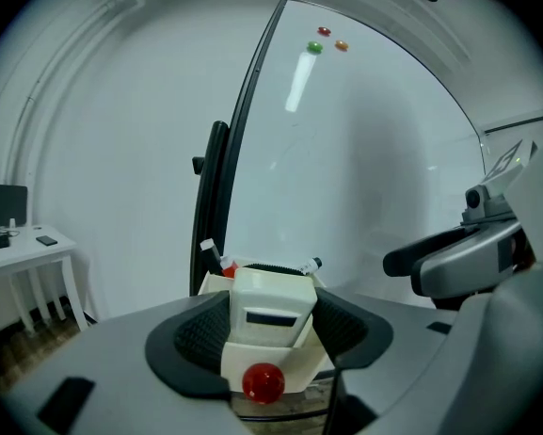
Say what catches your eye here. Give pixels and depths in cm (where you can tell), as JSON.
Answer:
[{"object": "eraser", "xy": [273, 300], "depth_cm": 7.3}, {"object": "whiteboard box", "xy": [293, 365]}]

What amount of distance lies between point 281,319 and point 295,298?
0.018m

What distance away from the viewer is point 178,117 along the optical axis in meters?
0.161

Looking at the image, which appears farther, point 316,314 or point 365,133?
point 365,133

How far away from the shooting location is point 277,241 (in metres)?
0.181

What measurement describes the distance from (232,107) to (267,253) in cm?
20.7

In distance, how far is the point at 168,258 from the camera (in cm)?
16.9

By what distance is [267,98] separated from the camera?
17.1 cm

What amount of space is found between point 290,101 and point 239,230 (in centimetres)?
19.8

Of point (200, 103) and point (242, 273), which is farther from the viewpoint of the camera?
point (200, 103)

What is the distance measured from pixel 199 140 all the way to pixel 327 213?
197mm

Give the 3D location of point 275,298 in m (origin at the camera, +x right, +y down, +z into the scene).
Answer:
(0.002, 0.046, 0.072)

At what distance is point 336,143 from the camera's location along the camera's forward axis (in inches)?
7.22

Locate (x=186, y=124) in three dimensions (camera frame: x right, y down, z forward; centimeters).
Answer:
(-11.8, -13.2, 16.3)

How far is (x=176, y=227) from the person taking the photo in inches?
6.62

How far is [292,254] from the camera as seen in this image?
7.23 inches

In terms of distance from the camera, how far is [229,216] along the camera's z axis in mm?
174
